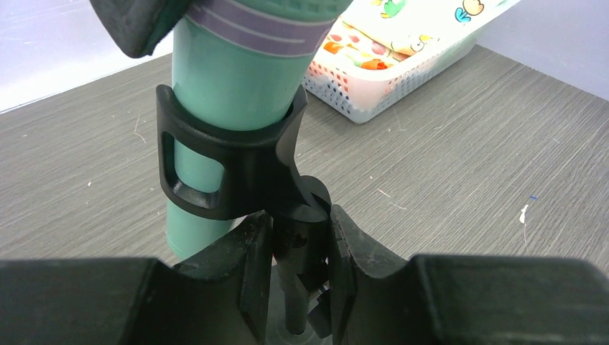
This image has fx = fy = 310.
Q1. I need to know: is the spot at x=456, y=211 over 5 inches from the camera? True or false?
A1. True.

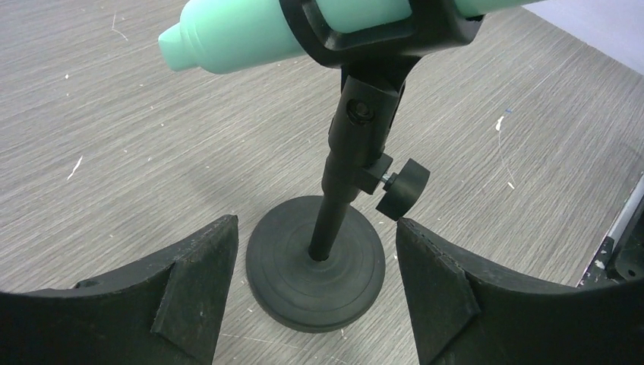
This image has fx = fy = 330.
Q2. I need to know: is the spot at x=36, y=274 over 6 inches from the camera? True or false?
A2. True.

